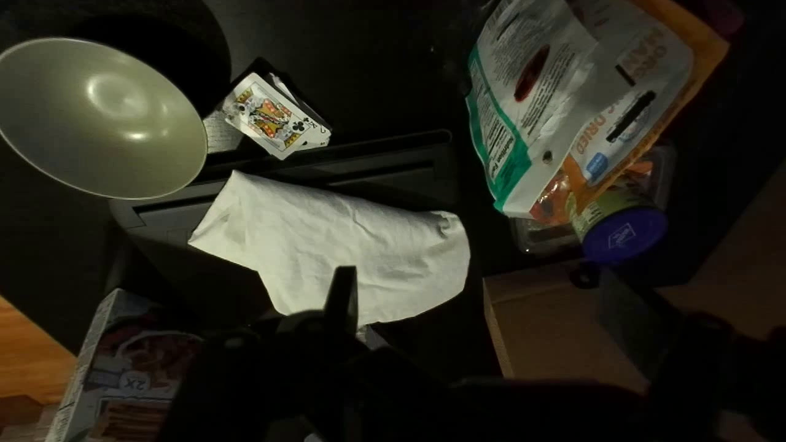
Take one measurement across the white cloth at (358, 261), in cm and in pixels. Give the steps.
Real span ≈ 33.5 cm
Edges: (195, 229), (464, 282)
Span in the image = √((464 - 195)² + (282 - 229)²) = 274 px
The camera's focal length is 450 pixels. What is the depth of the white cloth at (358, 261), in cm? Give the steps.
Distance = focal length · real span / span in the image = 450 · 33.5 / 274 = 55.0 cm
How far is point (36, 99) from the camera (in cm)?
38.0
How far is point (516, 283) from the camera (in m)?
0.71
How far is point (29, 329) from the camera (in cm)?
176.7
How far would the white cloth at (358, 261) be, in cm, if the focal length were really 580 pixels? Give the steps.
Distance = focal length · real span / span in the image = 580 · 33.5 / 274 = 70.9 cm
